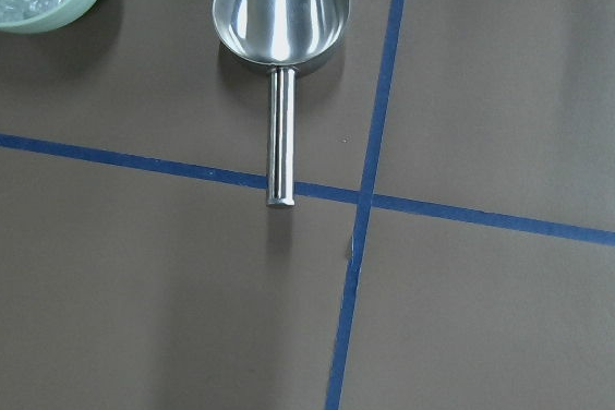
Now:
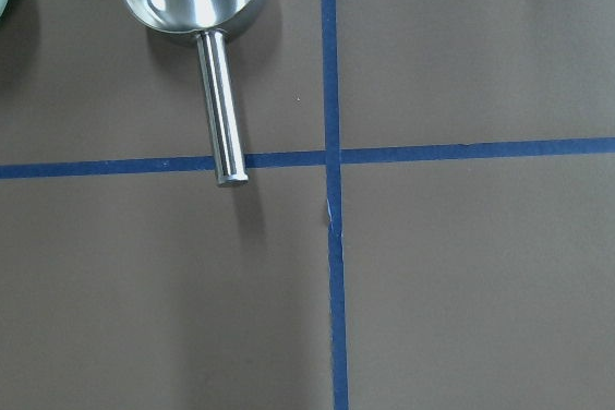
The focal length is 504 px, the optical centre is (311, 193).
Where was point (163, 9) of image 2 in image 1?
[243, 36]
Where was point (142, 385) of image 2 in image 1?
[145, 374]
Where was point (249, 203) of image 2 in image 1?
[281, 224]
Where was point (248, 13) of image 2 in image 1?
[320, 59]
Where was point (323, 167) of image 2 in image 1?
[354, 206]
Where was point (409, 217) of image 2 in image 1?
[423, 266]
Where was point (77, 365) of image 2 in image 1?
[87, 344]
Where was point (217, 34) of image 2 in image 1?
[291, 71]
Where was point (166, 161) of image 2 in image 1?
[212, 171]
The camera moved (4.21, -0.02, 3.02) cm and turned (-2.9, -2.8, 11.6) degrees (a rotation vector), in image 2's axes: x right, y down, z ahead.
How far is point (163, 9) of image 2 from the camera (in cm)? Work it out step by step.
Match in image 1: (243, 36)
Lens distortion: small
Corrected for the turn = (243, 36) rotated by (2.9, 2.8, -11.6) degrees = (234, 24)
Disparity in x = 234 - 163 = 71 px
Pixels from centre = 234 - 311 = -77 px
Depth = (focal length * move right - pixels from centre * move ahead) / disparity = (504 * 4.21 - (-77) * 3.02) / 71 = (2121.84 - (-232.54)) / 71 = 2354.38 / 71 = 33.2 cm
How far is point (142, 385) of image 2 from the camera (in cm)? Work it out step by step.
Match in image 1: (145, 374)
Lens distortion: small
Corrected for the turn = (145, 374) rotated by (2.9, 2.8, -11.6) degrees = (210, 370)
Disparity in x = 210 - 142 = 68 px
Pixels from centre = 210 - 311 = -101 px
Depth = (focal length * move right - pixels from centre * move ahead) / disparity = (504 * 4.21 - (-101) * 3.02) / 68 = (2121.84 - (-305.02)) / 68 = 2426.86 / 68 = 35.7 cm
